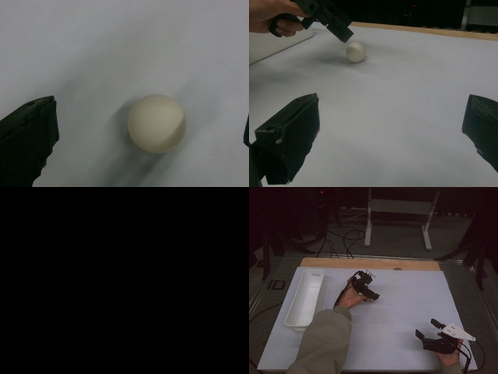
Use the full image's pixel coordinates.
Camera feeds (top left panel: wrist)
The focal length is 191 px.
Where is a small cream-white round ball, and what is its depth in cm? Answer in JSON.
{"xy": [157, 123], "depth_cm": 11.6}
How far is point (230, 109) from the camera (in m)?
0.158
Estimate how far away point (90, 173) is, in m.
0.138
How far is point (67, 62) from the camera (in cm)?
16.4
